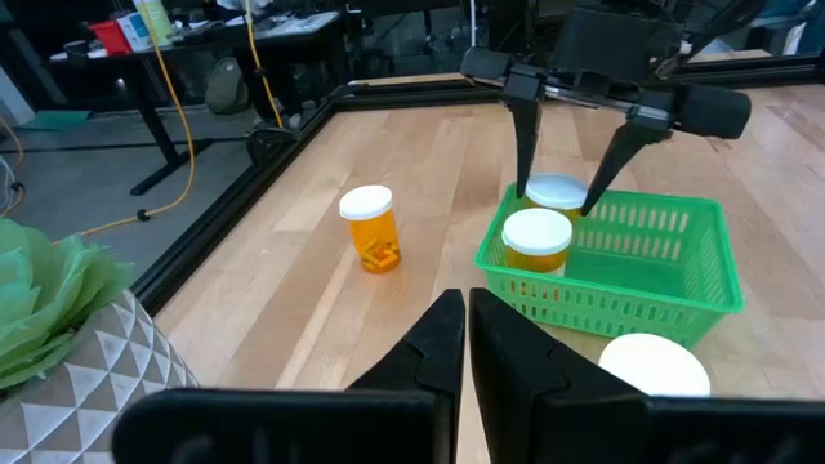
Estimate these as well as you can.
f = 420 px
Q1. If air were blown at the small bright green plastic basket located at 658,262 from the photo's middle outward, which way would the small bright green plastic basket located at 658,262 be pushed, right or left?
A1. right

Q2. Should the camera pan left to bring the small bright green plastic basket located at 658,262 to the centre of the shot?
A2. no

